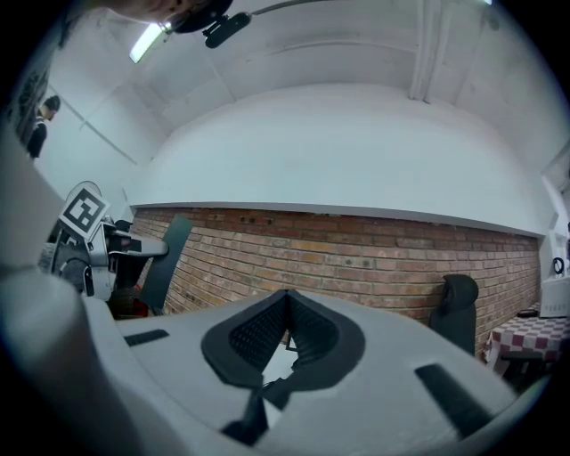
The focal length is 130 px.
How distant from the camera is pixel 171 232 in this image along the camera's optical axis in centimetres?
22.0

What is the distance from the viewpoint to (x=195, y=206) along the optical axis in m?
0.91

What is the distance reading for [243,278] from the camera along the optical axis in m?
0.69

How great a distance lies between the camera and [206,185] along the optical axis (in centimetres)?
85.5

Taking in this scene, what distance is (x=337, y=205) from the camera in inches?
22.29

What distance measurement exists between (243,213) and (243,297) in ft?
1.65

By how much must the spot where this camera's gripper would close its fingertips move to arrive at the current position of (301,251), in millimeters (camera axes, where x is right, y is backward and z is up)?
(82, -564, -85)

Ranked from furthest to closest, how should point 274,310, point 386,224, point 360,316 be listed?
point 386,224, point 274,310, point 360,316

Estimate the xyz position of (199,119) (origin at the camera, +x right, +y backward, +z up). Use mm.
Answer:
(-1440, -1638, 1720)

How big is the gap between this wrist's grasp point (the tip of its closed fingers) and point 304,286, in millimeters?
561

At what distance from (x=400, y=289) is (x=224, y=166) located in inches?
50.38

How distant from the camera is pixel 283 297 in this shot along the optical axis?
0.10m

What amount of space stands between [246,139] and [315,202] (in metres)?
0.81

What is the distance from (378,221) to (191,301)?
1.23 m

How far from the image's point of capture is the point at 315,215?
0.72 metres

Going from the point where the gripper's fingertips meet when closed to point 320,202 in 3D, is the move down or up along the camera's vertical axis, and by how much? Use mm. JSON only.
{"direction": "up", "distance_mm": 151}

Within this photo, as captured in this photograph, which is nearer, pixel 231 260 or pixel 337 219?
pixel 337 219

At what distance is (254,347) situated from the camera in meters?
0.06

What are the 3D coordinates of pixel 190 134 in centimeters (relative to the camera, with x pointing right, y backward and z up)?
(-137.0, -145.2, 127.1)

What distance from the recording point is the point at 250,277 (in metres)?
0.68

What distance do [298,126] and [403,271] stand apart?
1.09 m

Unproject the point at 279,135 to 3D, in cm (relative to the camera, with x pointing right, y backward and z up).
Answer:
(-5.3, -84.9, 62.6)

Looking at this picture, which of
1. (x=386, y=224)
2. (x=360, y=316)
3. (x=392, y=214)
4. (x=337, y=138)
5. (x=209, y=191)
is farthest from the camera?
(x=209, y=191)

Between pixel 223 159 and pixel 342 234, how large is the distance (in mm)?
980

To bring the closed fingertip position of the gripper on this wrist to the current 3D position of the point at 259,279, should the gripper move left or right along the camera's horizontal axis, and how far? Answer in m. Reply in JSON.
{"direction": "left", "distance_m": 0.135}

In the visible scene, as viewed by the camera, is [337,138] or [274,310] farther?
[337,138]

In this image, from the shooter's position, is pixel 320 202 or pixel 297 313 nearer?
pixel 297 313
